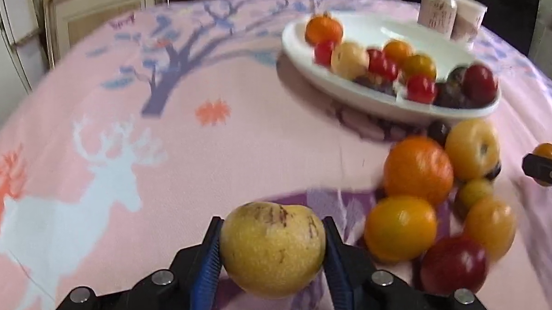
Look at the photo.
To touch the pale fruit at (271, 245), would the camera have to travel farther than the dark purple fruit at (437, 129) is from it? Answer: no
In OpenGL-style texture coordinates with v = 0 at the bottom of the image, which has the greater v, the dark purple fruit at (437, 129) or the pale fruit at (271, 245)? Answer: the dark purple fruit
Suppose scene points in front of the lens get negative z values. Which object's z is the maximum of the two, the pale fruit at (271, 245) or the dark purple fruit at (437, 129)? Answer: the pale fruit
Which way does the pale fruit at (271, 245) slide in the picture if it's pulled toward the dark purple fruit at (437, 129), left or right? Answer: right
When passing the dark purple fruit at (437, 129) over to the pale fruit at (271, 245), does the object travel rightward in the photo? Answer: no
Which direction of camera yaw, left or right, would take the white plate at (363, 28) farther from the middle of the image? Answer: left
